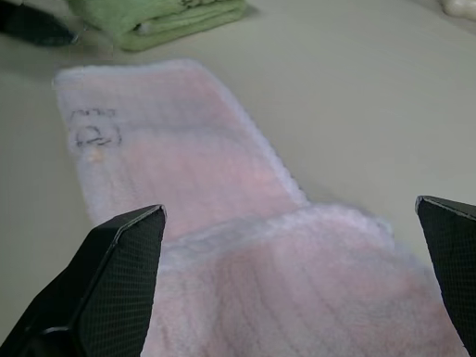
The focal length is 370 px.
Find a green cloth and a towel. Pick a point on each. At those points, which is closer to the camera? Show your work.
Green cloth: pixel (146, 8), depth ≈ 34.2 cm
Towel: pixel (293, 310), depth ≈ 18.0 cm
Depths: 18.0 < 34.2
Closer to the camera: towel
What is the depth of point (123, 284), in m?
0.073
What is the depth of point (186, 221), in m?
0.215
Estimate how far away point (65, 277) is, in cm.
6.3
